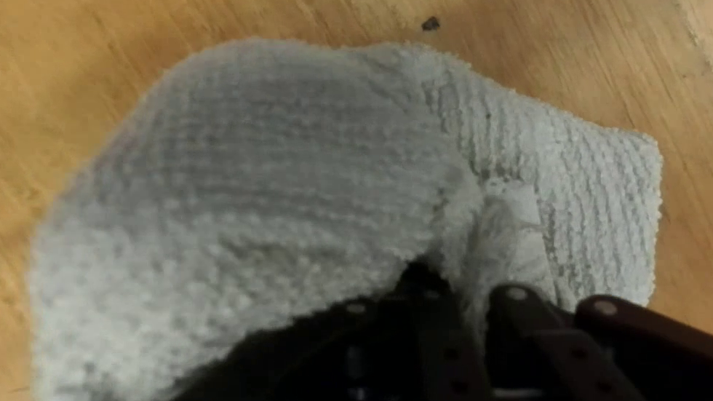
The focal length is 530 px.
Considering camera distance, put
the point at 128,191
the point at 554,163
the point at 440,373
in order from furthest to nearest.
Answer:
the point at 554,163 > the point at 128,191 > the point at 440,373

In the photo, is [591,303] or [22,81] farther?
[22,81]

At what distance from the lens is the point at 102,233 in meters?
0.112

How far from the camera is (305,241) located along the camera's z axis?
12.0 centimetres

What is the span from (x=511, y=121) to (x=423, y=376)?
0.288 feet

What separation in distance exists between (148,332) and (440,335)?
0.060 metres

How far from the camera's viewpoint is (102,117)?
6.74 inches

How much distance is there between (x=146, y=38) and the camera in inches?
6.71

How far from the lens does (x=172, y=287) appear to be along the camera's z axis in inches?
4.37

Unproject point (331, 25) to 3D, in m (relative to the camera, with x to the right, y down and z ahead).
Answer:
(-0.008, -0.058, 0.175)

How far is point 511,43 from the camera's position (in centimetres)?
18.1

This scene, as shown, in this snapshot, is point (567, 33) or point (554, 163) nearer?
point (554, 163)

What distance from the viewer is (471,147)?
149 millimetres

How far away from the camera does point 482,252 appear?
13.7 centimetres

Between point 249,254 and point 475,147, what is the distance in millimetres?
71

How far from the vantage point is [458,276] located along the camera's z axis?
134 mm

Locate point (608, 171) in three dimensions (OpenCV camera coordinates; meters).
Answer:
(0.073, -0.008, 0.157)

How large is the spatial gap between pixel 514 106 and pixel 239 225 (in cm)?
8.8

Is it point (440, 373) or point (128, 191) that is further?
point (128, 191)

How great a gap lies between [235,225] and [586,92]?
134 mm

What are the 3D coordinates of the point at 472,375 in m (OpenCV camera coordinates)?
(0.020, 0.030, 0.092)

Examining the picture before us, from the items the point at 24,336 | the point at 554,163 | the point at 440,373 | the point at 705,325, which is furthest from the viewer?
the point at 705,325

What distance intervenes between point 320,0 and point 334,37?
13mm
